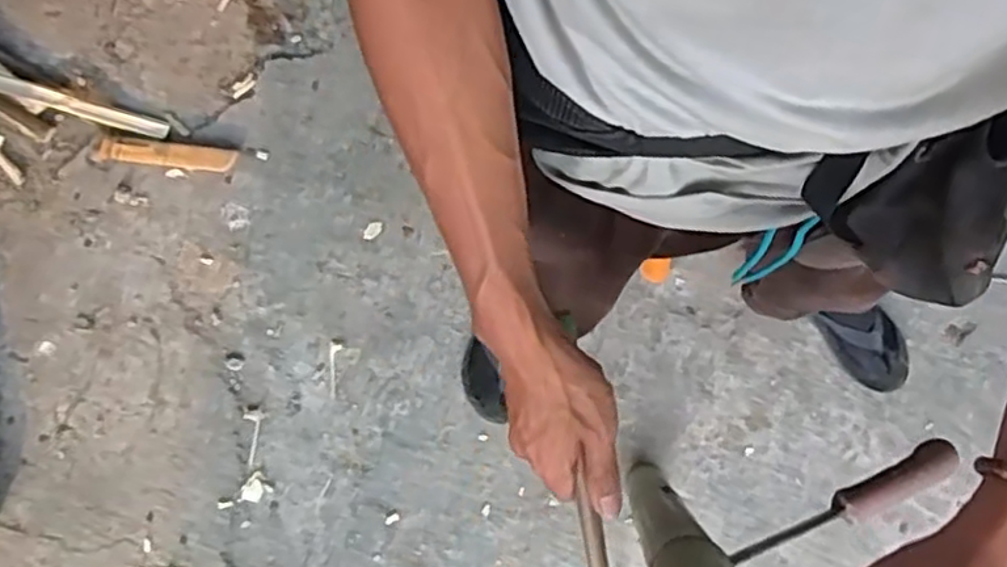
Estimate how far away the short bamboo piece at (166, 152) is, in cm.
148.8
